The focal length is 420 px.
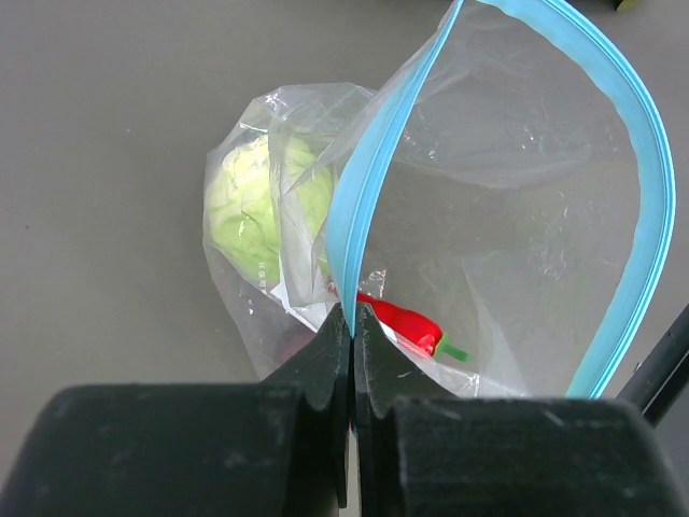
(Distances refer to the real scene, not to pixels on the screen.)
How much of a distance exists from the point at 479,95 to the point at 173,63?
0.254 metres

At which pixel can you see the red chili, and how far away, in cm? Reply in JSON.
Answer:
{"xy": [411, 327], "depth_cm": 27.0}

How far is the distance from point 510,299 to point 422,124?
0.537ft

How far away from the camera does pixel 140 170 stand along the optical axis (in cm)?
31.9

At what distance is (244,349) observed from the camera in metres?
0.314

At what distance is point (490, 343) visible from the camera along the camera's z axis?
34.0 centimetres

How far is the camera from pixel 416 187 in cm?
34.9

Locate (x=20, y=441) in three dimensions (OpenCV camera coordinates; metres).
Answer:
(-0.224, 0.124, 0.283)

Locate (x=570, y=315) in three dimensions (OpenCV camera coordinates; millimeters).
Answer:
(186, 47, 352)

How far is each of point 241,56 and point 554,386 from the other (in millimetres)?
375

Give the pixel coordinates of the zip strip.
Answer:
(354,215)

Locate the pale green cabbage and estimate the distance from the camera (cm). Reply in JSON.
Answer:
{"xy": [256, 203], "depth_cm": 25.0}

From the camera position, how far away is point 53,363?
293 millimetres

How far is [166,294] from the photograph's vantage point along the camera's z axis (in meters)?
0.310

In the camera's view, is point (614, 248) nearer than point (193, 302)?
No

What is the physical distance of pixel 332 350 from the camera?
0.329ft

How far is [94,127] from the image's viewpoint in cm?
31.8

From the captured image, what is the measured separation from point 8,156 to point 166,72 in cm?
13.1

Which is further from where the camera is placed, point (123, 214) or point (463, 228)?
point (463, 228)
